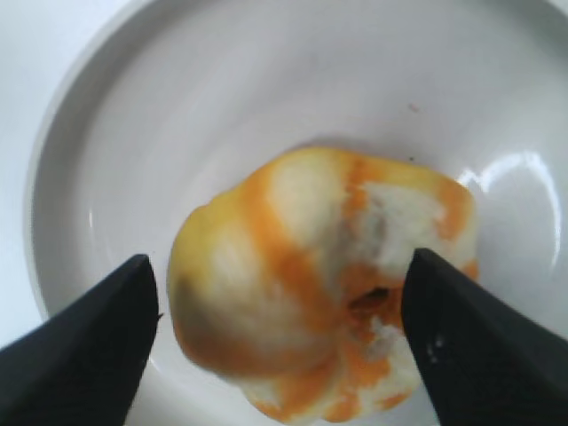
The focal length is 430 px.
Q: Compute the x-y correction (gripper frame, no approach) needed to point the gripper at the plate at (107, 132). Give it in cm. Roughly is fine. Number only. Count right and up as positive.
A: (-6, 3)
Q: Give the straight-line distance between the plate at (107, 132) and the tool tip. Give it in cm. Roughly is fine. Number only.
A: 8
